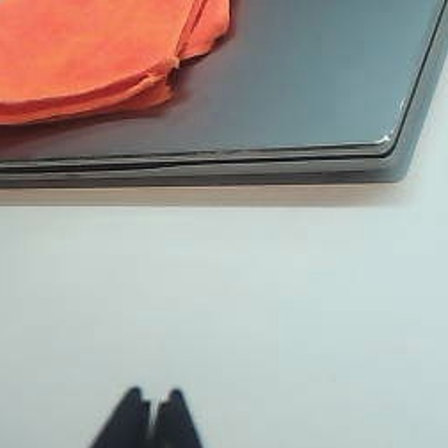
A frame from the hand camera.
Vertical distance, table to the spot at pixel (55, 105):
1.1 in.
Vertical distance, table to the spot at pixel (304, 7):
0.8 in.
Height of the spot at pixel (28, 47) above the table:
1.4 in.
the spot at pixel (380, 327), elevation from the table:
0.0 in.
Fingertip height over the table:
4.9 in.
